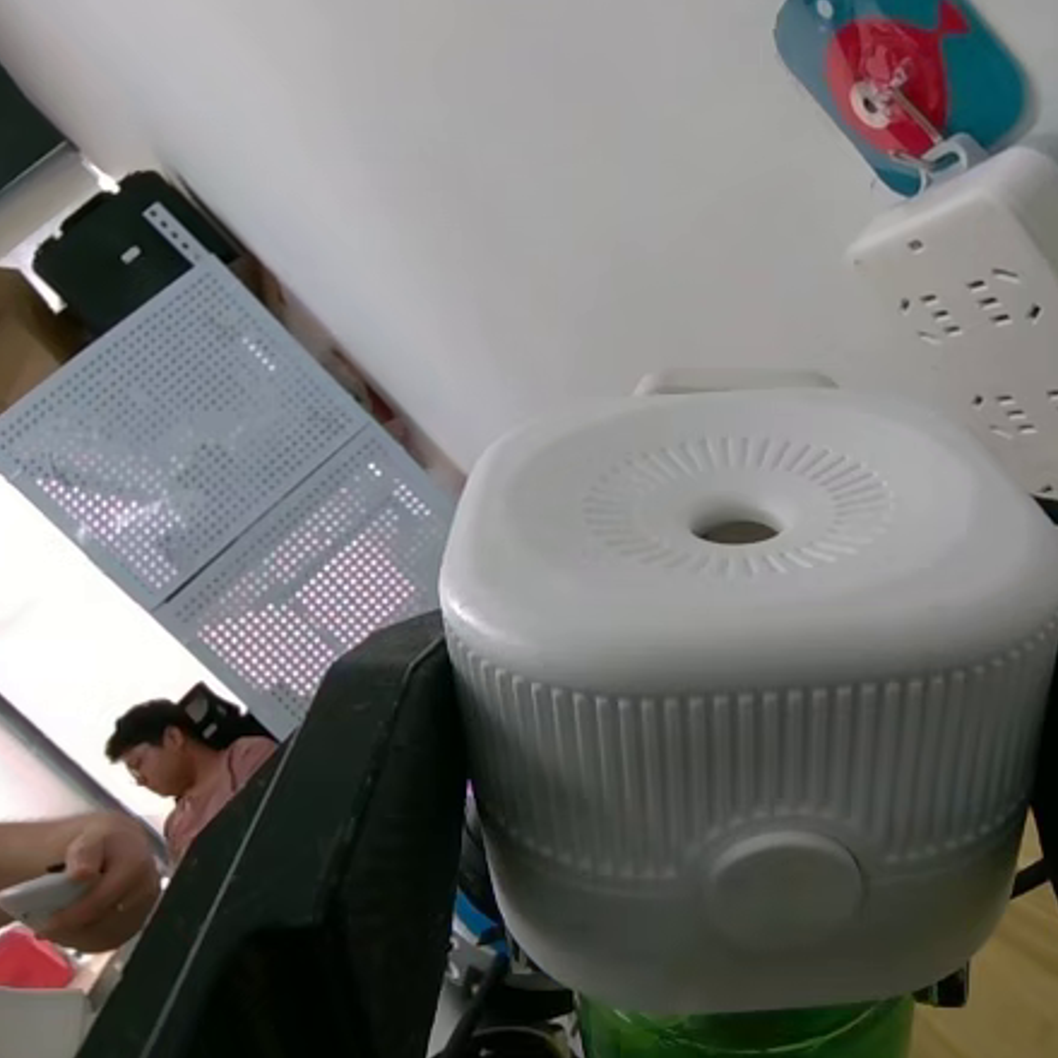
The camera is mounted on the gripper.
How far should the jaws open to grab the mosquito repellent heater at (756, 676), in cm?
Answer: To grasp the mosquito repellent heater at (756, 676), the gripper must open about 4.9 cm.
